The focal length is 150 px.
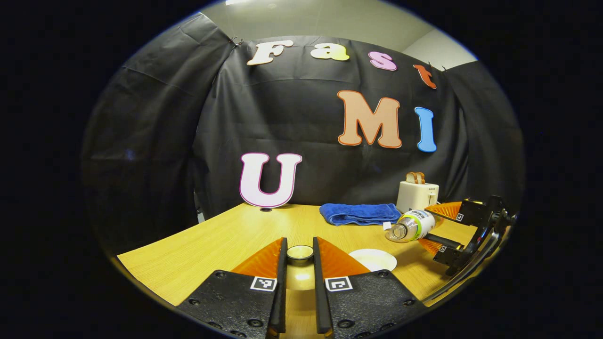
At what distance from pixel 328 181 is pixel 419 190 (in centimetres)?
41.0

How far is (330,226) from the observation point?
1.470 ft

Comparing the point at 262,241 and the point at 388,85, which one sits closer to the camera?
the point at 262,241

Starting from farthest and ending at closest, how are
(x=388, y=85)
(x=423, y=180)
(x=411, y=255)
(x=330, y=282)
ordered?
(x=388, y=85) > (x=423, y=180) > (x=411, y=255) > (x=330, y=282)

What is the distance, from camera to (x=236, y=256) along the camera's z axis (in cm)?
23.5

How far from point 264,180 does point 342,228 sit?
1.483 ft

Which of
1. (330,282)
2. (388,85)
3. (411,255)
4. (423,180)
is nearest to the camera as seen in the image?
(330,282)

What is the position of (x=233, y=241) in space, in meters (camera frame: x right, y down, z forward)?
(-0.157, 0.185, 0.294)

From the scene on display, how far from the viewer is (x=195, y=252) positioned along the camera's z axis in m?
0.207

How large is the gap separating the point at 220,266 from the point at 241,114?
0.769 metres

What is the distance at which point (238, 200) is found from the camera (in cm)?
70.0

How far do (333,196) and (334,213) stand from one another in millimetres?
197

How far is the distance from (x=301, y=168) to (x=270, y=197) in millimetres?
213

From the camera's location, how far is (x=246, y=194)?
66.0 centimetres

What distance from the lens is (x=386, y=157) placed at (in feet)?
2.134

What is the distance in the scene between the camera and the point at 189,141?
56.0 centimetres

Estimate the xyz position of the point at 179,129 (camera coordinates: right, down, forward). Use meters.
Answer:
(-0.538, -0.217, 0.487)

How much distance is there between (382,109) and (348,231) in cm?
67.2

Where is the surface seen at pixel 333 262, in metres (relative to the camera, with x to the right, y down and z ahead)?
(0.027, 0.083, 0.099)

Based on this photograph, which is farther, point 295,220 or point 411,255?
point 295,220

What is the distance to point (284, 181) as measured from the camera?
0.691 m

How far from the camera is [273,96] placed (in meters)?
0.709

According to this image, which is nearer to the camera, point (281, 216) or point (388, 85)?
point (281, 216)
